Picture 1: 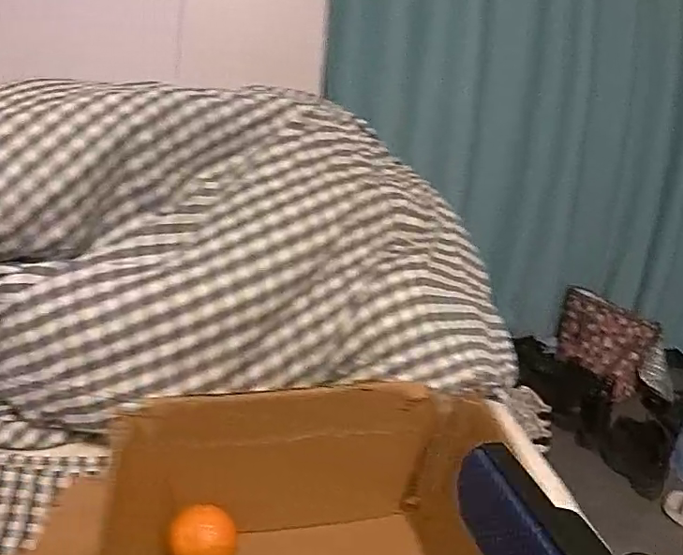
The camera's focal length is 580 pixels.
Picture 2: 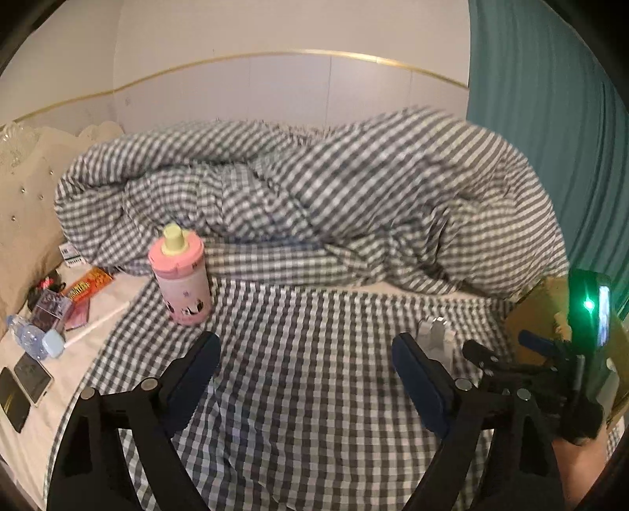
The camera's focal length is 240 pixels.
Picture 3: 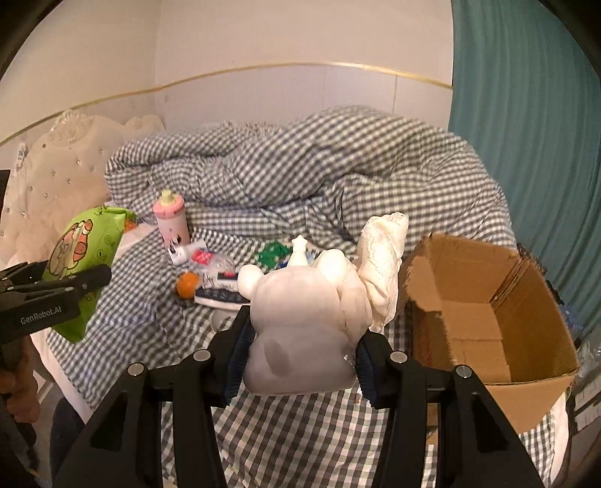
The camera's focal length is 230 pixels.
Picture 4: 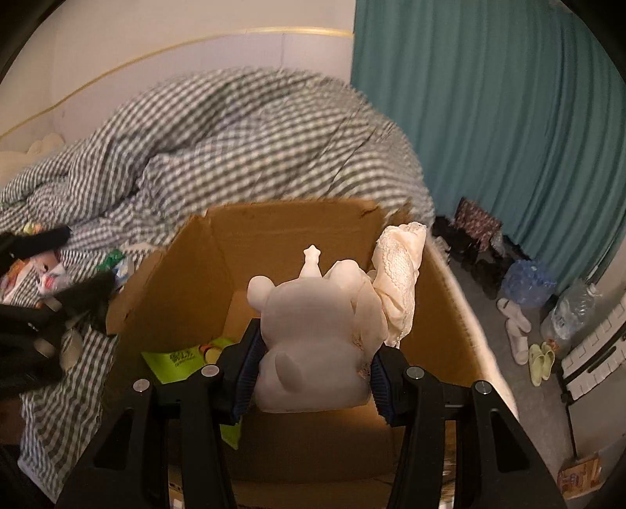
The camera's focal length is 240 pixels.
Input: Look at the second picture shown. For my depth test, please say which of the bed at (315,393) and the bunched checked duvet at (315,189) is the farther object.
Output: That would be the bunched checked duvet.
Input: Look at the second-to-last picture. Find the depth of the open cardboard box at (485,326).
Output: Roughly 34.0 cm from the viewpoint.
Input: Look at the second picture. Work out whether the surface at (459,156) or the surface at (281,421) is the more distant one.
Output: The surface at (459,156) is the farther one.
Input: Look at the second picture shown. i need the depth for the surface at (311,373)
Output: Roughly 30.4 cm.
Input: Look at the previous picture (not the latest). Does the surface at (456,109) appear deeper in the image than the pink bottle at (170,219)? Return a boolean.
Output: True
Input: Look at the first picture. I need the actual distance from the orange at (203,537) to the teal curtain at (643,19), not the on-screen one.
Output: About 181.5 cm apart.
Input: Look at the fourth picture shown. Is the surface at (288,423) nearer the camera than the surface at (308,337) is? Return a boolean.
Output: False
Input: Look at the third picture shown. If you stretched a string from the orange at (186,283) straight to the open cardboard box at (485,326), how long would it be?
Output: Somewhere around 60.1 cm.
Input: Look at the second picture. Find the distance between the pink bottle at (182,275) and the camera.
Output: It's about 29.5 cm away.
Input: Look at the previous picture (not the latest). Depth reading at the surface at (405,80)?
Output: It's 89.9 cm away.
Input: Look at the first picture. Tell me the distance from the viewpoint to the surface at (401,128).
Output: 146.5 cm or so.
